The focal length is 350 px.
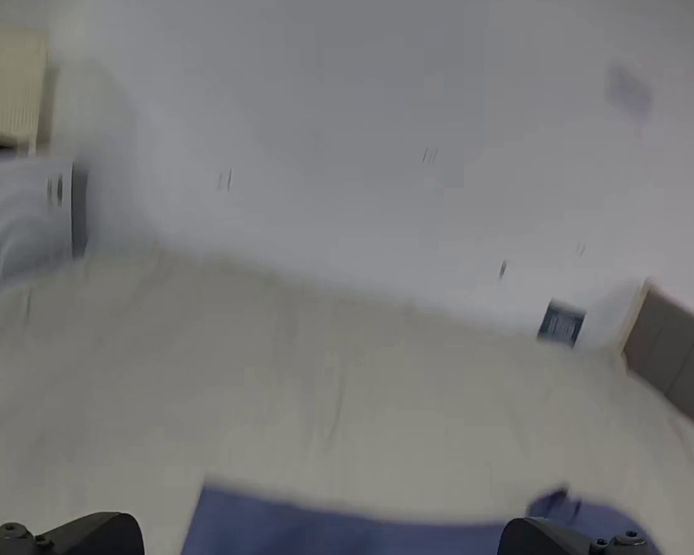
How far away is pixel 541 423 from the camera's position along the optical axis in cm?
59.5

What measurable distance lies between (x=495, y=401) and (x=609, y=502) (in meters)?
0.303

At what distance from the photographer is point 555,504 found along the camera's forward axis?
0.377 metres

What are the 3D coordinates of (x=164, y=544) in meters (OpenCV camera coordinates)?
(-0.180, 0.254, 0.245)

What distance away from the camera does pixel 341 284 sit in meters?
1.210

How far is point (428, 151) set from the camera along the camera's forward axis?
1084mm

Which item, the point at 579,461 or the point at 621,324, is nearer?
the point at 579,461

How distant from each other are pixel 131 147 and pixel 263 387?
112.4 centimetres

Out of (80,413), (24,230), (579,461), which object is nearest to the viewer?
(80,413)

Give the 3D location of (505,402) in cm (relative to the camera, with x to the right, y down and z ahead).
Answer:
(32.5, 24.0, 64.3)

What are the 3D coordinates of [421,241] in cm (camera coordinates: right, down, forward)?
(24.3, -12.1, 115.8)

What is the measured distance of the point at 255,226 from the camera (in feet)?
3.881

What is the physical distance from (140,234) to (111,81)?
64.5cm

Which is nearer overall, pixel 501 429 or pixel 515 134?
pixel 501 429

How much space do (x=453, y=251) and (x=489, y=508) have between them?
0.886m

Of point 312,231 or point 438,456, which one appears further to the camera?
point 312,231

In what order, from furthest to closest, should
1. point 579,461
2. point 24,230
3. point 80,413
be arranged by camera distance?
1. point 24,230
2. point 579,461
3. point 80,413

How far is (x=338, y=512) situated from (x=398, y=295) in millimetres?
909

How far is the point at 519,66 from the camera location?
975 millimetres

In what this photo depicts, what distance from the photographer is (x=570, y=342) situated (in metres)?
1.193

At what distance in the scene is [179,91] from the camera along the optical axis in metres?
1.070

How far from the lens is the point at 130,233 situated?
1.216 metres

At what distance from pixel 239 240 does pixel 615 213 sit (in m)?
1.358
